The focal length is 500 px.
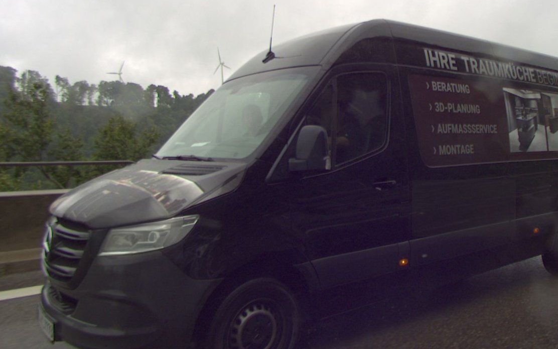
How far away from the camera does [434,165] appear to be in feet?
13.5

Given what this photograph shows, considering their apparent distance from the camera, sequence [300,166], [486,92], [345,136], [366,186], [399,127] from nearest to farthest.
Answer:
[300,166]
[366,186]
[345,136]
[399,127]
[486,92]

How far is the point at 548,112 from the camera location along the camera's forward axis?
5343mm

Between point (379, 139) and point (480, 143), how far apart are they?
3.65 feet

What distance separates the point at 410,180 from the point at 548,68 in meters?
2.79

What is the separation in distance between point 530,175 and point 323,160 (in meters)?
2.58

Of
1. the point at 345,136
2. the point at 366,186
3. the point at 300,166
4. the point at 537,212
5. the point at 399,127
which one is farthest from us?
the point at 537,212

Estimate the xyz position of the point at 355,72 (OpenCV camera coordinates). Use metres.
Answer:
(0.58, -0.74, 3.68)

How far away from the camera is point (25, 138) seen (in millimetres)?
13574

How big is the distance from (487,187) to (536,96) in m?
1.35

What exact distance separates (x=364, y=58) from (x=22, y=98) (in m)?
11.8

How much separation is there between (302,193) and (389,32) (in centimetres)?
165

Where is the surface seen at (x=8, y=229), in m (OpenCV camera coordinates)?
(-3.41, 0.66, 6.87)

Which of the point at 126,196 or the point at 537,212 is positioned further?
the point at 537,212

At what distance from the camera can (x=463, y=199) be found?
429cm

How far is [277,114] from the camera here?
4.93m

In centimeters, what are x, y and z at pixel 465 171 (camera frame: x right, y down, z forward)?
(167, -2, 428)

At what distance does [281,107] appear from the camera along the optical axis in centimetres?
498

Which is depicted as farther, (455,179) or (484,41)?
(484,41)

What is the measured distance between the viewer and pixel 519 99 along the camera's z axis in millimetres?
4967

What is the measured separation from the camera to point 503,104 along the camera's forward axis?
4798mm

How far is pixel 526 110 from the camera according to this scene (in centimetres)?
504

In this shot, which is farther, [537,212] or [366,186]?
[537,212]
